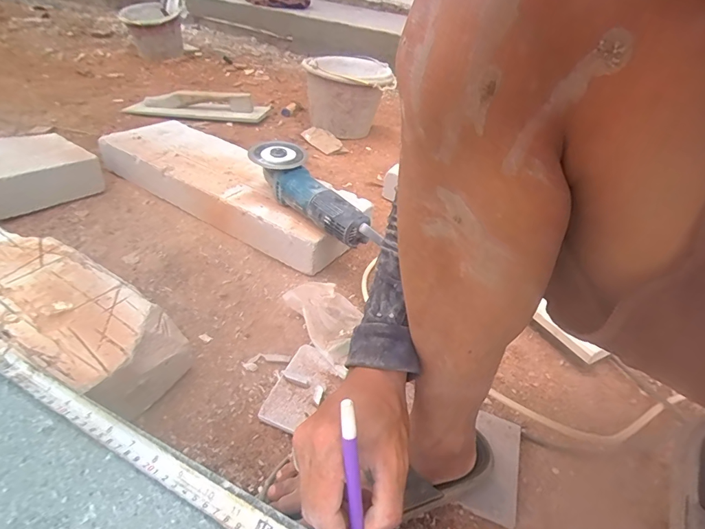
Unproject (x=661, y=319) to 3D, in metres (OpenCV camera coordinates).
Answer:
(0.194, 0.035, 0.257)

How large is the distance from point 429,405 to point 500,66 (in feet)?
0.926

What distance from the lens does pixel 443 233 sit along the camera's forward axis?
0.777 feet

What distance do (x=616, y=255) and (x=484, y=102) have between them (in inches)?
5.22

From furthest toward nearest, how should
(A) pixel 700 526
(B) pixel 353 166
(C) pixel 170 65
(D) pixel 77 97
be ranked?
(C) pixel 170 65, (D) pixel 77 97, (B) pixel 353 166, (A) pixel 700 526

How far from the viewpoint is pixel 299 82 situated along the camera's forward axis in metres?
1.888

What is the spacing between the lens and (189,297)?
2.182 feet

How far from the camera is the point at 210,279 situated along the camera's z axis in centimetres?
70.6

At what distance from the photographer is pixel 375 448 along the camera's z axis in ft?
0.909

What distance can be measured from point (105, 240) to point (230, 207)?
24.7 centimetres

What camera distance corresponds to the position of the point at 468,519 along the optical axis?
17.21 inches

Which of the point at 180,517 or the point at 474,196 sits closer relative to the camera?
the point at 474,196

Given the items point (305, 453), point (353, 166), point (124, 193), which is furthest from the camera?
point (353, 166)

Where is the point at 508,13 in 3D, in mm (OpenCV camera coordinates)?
(56, -90, 147)

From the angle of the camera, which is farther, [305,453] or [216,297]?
[216,297]

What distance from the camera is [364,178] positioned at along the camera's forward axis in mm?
1099

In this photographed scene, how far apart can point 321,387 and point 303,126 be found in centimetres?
107.3

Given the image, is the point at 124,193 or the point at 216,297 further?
the point at 124,193

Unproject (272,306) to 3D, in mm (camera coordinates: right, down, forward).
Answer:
(-132, 68, 672)

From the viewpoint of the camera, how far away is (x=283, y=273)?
731 mm

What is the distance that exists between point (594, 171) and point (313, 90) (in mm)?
1196

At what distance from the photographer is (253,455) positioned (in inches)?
18.28

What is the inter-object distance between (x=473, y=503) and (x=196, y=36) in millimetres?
2741
